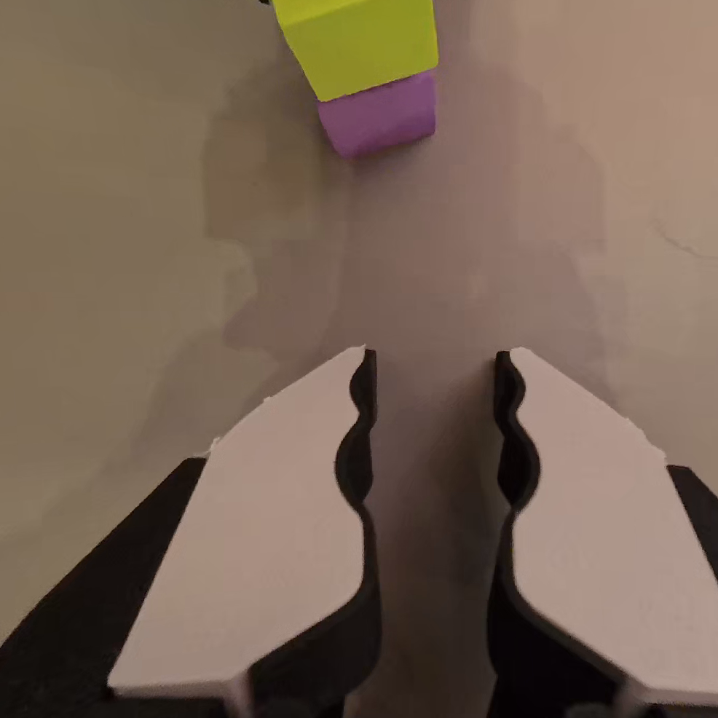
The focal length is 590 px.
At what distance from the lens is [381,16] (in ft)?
0.348

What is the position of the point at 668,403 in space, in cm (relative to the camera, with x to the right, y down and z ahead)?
(7.8, 1.2, 13.7)

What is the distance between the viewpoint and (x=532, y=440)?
3.69 inches

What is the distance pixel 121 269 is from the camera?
6.35 inches

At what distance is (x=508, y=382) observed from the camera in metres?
0.114

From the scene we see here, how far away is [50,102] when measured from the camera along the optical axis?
0.168 metres

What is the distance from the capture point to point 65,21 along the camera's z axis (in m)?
0.170

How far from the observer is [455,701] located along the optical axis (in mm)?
136

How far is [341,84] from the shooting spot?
12.2 cm

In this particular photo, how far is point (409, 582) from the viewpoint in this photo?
0.142m

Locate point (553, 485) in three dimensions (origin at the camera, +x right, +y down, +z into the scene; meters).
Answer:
(0.030, 0.019, 0.084)

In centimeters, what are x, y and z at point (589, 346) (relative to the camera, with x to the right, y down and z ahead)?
(5.9, -0.2, 14.1)

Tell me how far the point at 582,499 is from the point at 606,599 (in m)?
0.018
